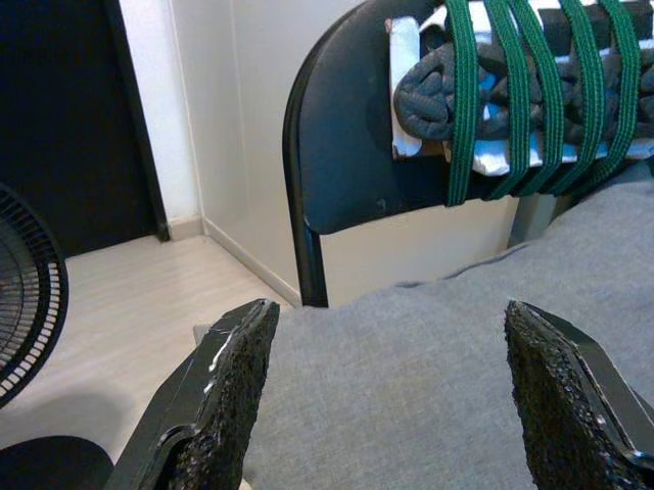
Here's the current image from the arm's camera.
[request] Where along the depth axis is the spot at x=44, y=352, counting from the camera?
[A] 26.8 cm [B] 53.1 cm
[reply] B
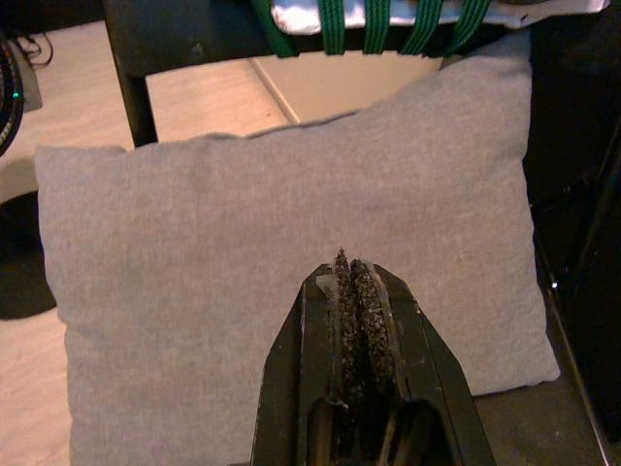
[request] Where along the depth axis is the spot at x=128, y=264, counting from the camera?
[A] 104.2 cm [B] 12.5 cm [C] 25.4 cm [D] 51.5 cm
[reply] C
